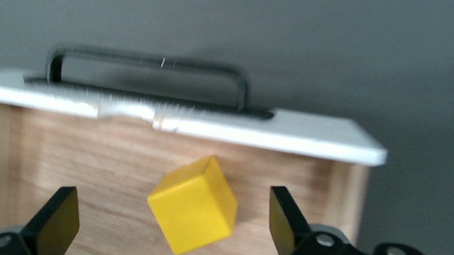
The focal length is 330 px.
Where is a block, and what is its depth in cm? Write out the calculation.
Position in the image: (192, 203)
Edges: (176, 170), (211, 241)
Apparent size = sqrt((211 - 176)^2 + (241 - 170)^2) = 79 px
Real size: about 6.1 cm
Depth = focal length * real size / apparent size = 330 * 6.1 / 79 = 25.5 cm
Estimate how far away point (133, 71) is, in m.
0.401
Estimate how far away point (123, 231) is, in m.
0.303
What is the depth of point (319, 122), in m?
0.245
